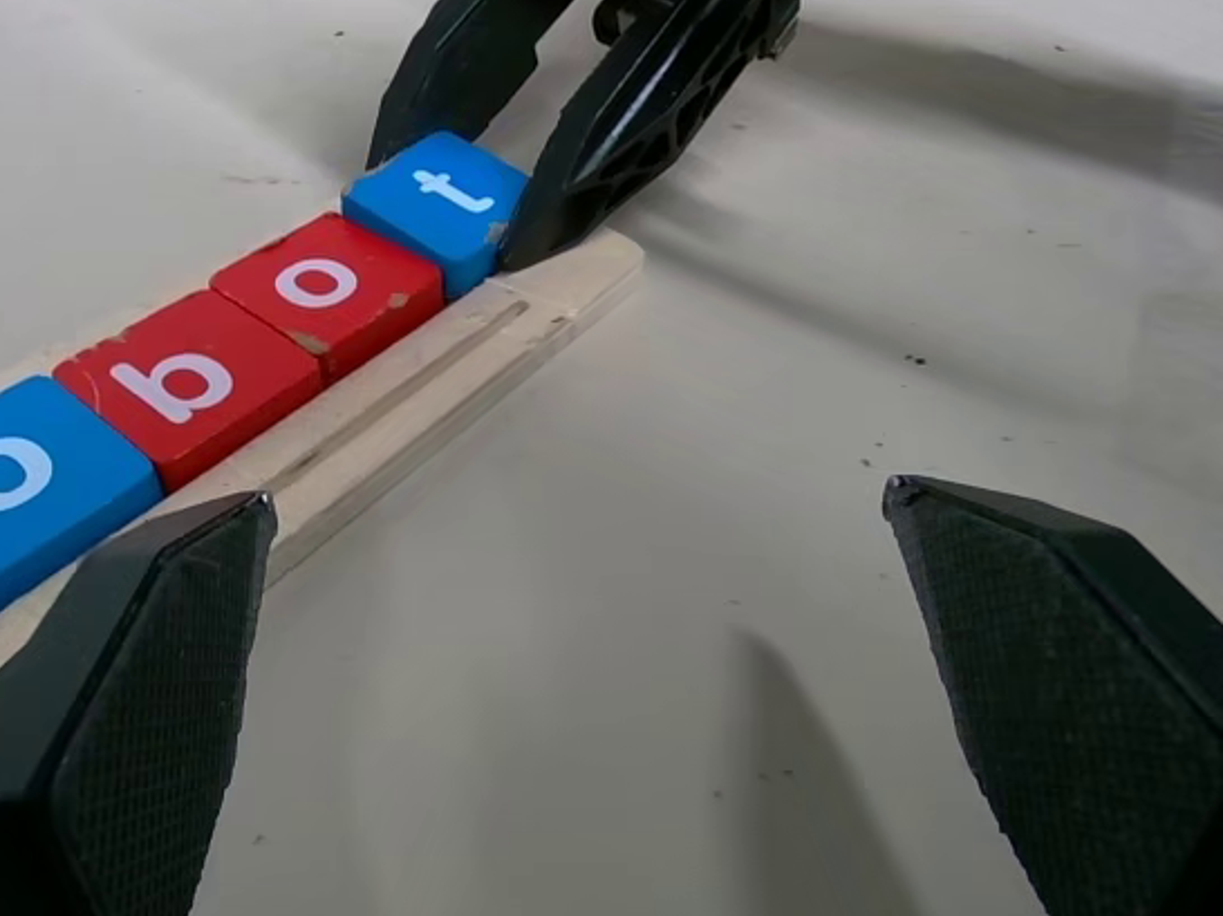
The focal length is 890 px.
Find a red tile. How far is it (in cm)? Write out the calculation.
Location: (200, 377)
Edges: (116, 428), (266, 327)
Apparent size = sqrt((266 - 116)^2 + (428 - 327)^2) = 181 px
Real size: about 3.0 cm
Distance from the camera = focal length * real size / apparent size = 890 * 3.0 / 181 = 14.8 cm
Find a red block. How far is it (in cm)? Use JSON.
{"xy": [339, 287], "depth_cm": 15.5}
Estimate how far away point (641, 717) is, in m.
0.11
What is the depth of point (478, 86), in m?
0.19
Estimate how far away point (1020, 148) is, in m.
0.23
